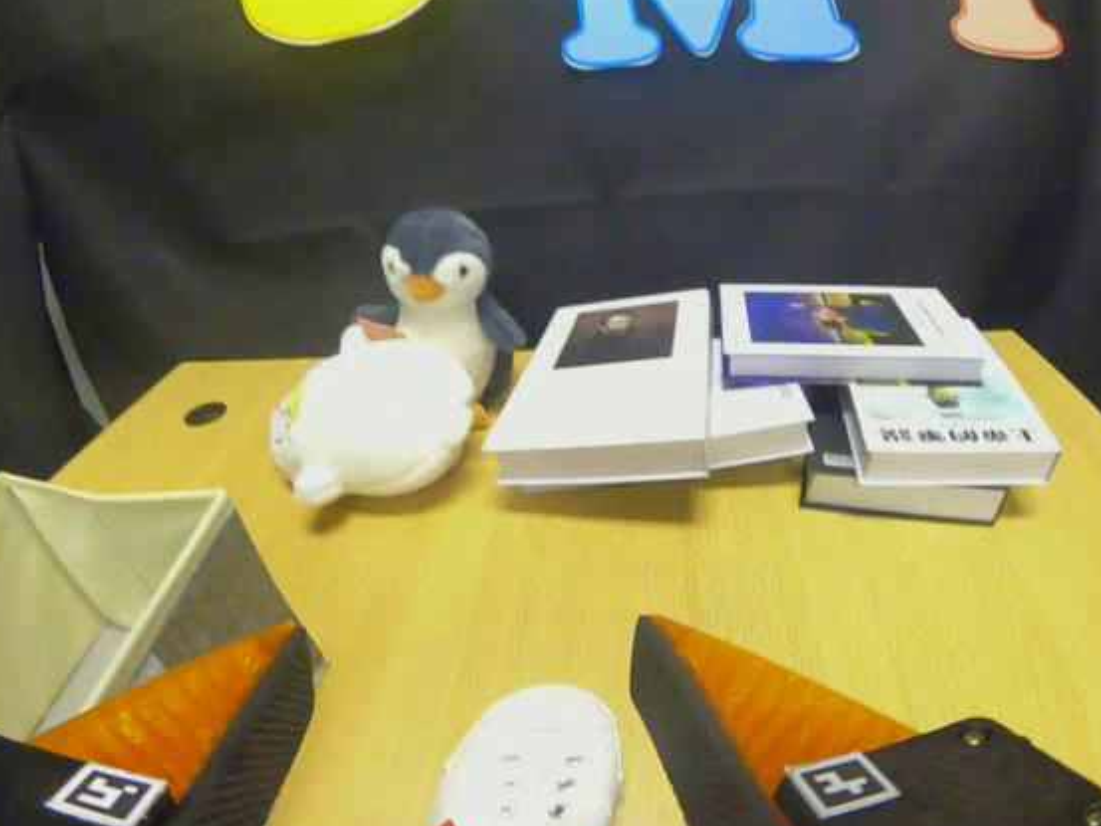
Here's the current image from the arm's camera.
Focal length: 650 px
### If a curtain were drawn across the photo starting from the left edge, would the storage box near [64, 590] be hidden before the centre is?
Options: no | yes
yes

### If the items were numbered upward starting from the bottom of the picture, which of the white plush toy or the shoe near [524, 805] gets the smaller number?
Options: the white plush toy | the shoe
the shoe

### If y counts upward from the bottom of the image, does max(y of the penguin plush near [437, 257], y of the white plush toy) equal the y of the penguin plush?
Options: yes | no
yes

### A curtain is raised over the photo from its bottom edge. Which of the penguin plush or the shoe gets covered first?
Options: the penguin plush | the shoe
the shoe

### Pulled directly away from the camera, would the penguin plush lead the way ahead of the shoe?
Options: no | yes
yes

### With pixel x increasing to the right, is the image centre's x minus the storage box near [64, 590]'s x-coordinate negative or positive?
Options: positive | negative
positive

